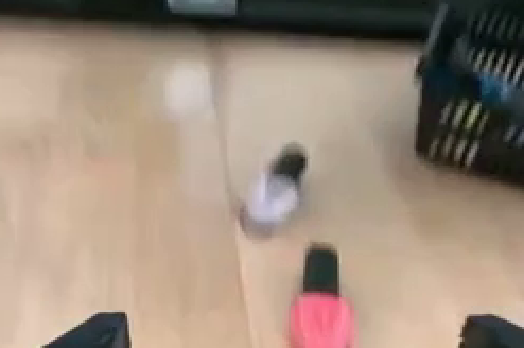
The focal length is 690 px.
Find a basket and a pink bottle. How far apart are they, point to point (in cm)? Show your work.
Basket: at (520, 102), depth ≈ 34.7 cm
Pink bottle: at (319, 327), depth ≈ 26.8 cm
Difference across the image ≈ 15.2 cm
Depth difference = 34.7 − 26.8 = 7.9 cm
Total distance = √(difference across the image² + depth difference²) = √(15.2² + 7.9²) = 17.1 cm
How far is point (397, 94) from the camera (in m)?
0.46
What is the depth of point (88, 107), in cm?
40.1
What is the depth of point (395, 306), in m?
0.30
